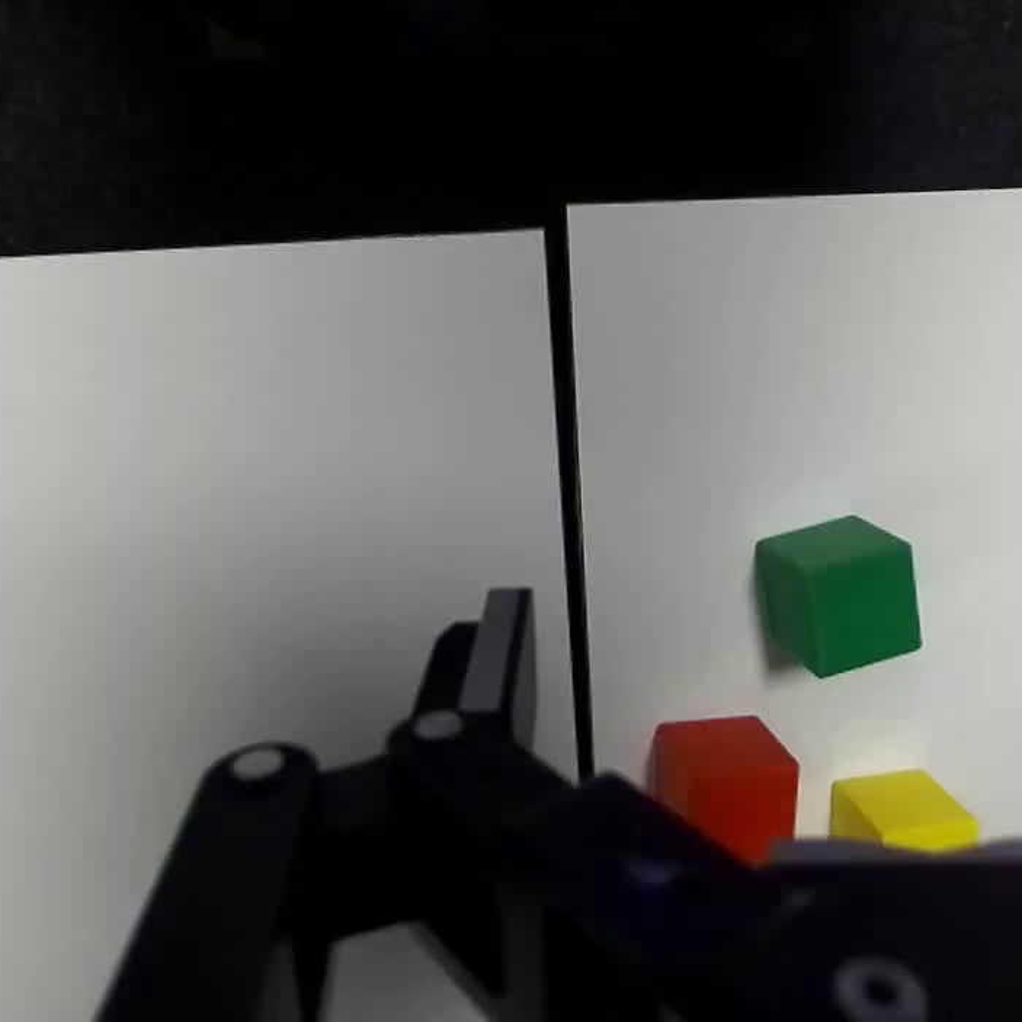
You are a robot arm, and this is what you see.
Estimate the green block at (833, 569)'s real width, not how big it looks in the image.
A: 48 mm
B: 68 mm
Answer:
B
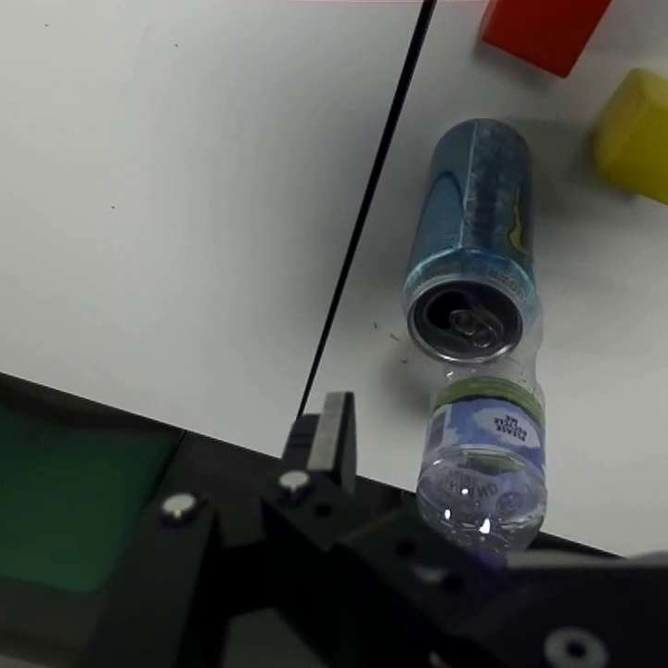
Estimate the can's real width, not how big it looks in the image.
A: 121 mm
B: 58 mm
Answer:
B
